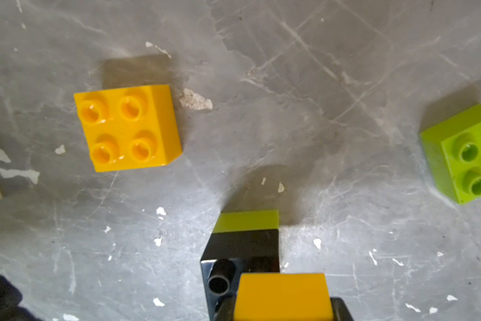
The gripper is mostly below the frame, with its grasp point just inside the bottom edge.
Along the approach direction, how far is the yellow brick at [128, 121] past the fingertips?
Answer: 1.6 inches.
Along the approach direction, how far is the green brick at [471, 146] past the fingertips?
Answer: 1.7 inches.
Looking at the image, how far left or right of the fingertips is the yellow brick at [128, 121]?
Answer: 2.5 inches left.
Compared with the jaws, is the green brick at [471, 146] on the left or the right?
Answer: Right.
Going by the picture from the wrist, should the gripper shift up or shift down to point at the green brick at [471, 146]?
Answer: Up.
